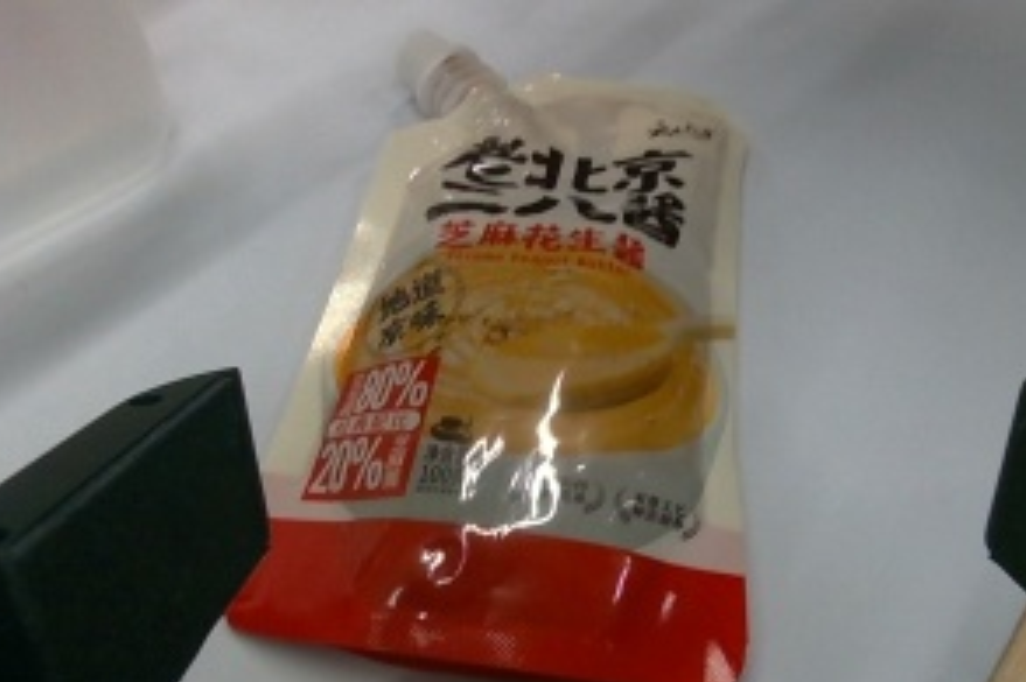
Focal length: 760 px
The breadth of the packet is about 9cm.
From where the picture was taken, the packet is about 13cm away.
